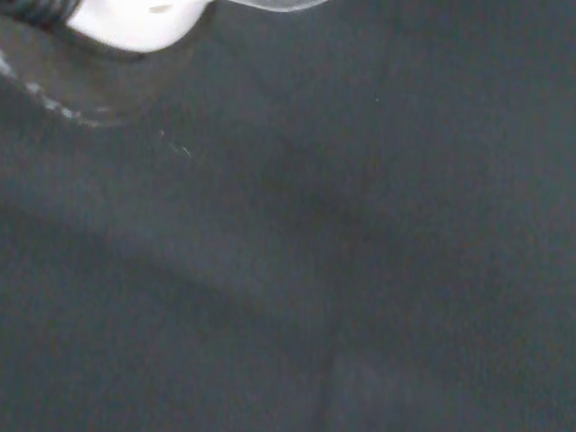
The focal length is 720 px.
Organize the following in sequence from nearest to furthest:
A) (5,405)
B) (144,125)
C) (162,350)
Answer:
(5,405), (162,350), (144,125)

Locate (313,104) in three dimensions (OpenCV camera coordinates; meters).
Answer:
(0.014, -0.061, 0.398)

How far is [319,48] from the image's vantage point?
417mm

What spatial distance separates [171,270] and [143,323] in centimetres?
2.7

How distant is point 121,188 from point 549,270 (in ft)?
0.86

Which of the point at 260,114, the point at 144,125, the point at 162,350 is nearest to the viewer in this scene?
the point at 162,350

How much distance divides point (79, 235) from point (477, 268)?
22.2 cm

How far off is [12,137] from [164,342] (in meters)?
0.11

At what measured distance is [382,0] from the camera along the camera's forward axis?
461mm

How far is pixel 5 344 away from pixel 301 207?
0.15 m

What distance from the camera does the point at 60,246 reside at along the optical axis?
298mm

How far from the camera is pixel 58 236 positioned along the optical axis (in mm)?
299

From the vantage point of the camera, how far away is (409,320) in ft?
1.22

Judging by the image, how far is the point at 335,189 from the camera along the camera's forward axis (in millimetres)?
381

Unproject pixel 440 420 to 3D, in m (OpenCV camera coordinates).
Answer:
(0.075, 0.101, 0.357)

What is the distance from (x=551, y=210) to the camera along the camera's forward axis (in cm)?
46.2

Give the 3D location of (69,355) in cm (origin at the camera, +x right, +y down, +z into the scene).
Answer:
(-8.5, 5.4, 28.3)

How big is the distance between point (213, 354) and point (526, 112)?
29.1 centimetres

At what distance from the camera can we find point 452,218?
416 millimetres

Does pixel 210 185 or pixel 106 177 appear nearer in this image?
pixel 106 177

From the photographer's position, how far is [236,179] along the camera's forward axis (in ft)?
1.16

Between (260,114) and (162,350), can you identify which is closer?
(162,350)
